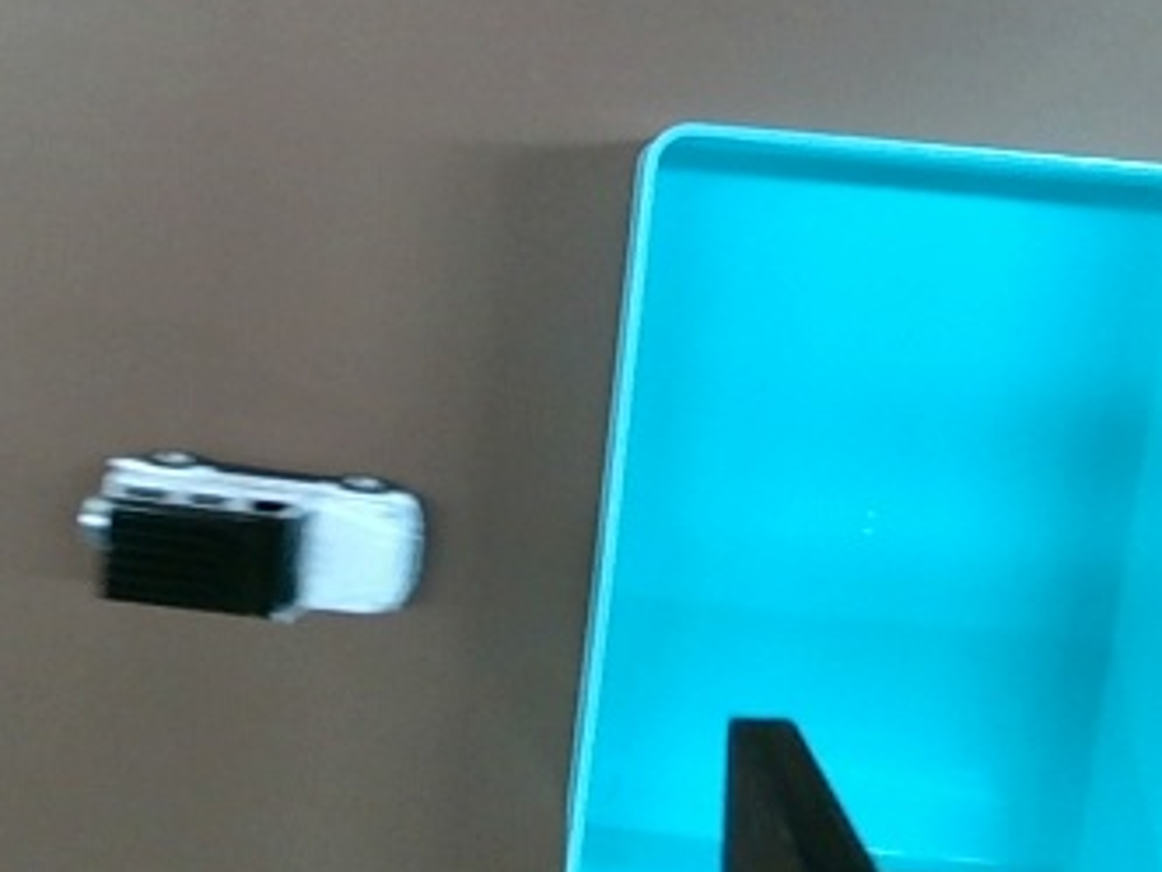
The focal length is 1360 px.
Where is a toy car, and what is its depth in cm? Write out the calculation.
Location: (190, 530)
Endpoints: (78, 518), (423, 556)
Size in the image = √((423 - 78)² + (556 - 518)²) = 347 px
Actual size ≈ 14.4 cm
Depth = focal length · actual size / size in the image = 1360 · 14.4 / 347 = 56.4 cm
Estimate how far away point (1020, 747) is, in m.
0.576
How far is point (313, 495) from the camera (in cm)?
55.1
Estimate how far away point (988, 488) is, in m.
0.561
